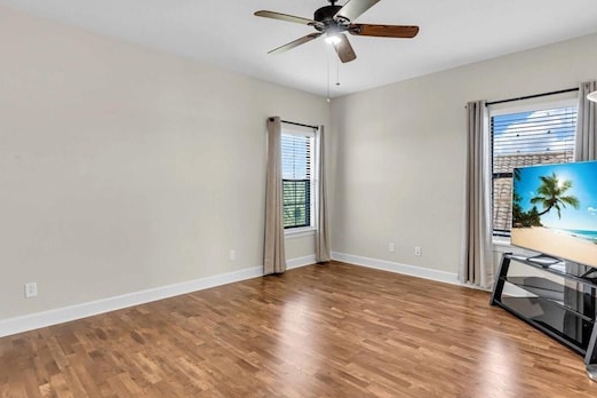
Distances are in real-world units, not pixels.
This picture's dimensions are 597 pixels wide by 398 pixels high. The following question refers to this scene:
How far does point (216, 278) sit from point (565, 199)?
389 centimetres

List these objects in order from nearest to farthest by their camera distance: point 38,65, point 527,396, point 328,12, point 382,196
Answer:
point 527,396 → point 328,12 → point 38,65 → point 382,196

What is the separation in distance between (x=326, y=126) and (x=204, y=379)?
454cm

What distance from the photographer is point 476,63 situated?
13.8ft

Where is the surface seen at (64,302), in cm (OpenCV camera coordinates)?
(-224, 98, 333)

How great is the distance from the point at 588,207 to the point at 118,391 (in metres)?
3.75

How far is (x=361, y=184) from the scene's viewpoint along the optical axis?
18.3ft

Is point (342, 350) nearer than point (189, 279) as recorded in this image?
Yes

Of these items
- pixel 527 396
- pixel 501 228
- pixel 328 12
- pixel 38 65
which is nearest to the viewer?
pixel 527 396

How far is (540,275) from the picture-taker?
12.6 feet

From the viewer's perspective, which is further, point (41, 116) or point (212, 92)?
point (212, 92)

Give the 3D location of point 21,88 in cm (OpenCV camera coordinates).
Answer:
(-248, -99, 306)

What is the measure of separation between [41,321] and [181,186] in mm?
1844

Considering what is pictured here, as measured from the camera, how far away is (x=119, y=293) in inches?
145

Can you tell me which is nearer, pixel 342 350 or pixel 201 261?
pixel 342 350

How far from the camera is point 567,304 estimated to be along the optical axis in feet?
9.83

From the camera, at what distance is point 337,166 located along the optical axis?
593 centimetres

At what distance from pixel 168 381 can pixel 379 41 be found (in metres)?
3.61

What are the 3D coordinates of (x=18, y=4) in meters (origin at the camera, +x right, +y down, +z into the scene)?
(-2.40, -1.68, 2.92)

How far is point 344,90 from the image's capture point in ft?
18.1

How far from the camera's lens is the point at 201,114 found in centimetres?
432

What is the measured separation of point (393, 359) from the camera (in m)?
2.56

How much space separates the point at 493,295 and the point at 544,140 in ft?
6.00
